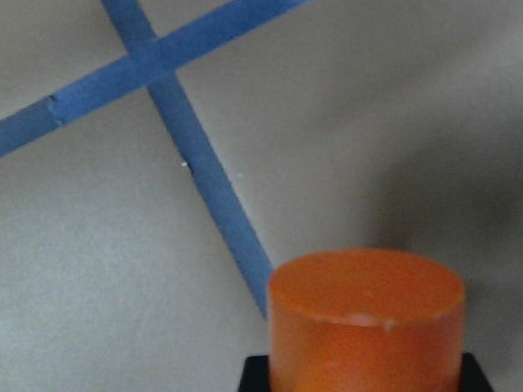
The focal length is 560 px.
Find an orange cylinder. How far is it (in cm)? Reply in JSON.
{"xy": [368, 321], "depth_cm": 11.7}
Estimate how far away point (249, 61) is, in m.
0.168
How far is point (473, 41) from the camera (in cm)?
16.3
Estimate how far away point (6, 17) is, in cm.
17.1
